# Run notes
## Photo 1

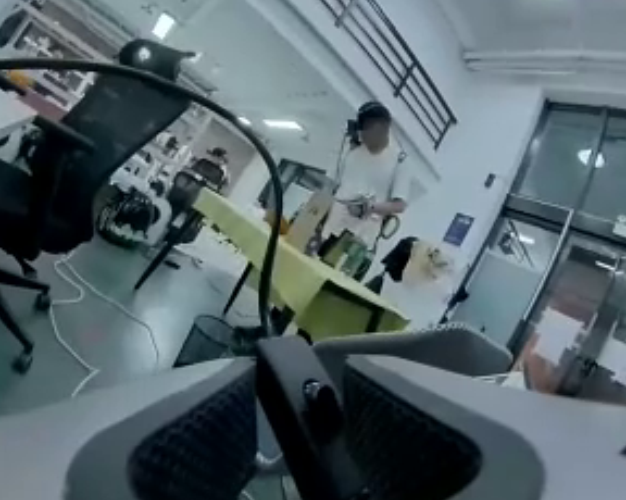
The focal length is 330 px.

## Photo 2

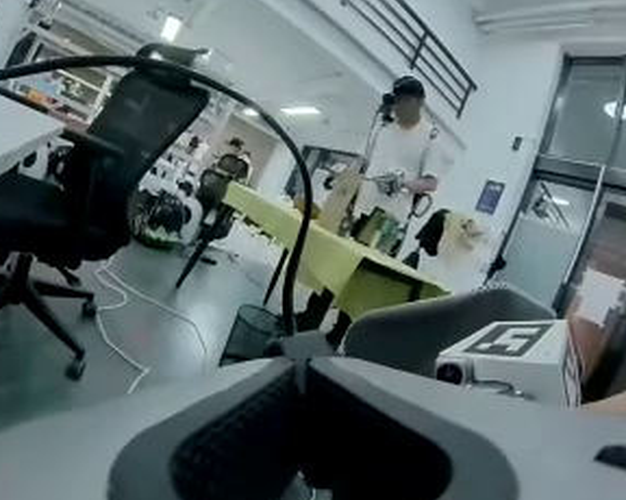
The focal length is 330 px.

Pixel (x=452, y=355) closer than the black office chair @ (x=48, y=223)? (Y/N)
Y.
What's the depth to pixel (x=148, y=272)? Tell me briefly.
It's roughly 190 cm from the lens.
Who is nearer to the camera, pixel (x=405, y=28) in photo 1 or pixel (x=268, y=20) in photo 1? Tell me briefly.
The closer one is pixel (x=268, y=20) in photo 1.
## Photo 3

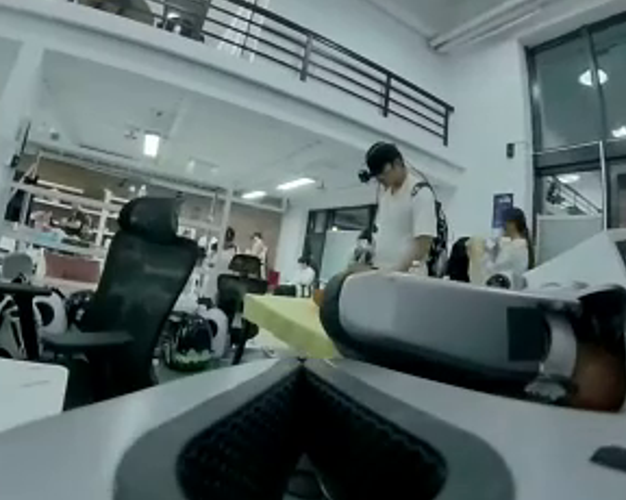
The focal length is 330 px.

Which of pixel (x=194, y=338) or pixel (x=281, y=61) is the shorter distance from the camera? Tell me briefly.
That would be pixel (x=194, y=338).
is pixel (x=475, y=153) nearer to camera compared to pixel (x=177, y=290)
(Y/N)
N.
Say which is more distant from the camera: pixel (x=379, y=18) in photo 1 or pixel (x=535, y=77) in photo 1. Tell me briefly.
pixel (x=535, y=77) in photo 1
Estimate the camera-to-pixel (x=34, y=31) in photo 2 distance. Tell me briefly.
Around 174 cm.
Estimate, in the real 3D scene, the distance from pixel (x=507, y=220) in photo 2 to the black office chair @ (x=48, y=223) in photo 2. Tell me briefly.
Estimated: 451 cm.
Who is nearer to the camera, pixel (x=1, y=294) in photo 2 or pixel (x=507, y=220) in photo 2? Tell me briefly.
Pixel (x=1, y=294) in photo 2, it seems.
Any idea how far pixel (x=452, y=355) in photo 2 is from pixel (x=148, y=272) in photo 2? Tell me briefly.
About 200 cm.
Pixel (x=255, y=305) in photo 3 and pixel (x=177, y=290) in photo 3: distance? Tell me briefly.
Looks like 78 cm.
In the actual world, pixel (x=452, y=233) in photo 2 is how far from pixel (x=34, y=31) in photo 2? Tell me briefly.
About 496 cm, straight-line.
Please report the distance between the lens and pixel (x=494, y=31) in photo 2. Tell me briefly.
Somewhere near 427 cm.
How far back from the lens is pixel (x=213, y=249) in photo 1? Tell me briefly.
400 cm, roughly.
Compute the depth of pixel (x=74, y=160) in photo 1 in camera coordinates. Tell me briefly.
I'd estimate 84 cm.
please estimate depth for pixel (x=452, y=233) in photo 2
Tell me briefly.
416 cm.
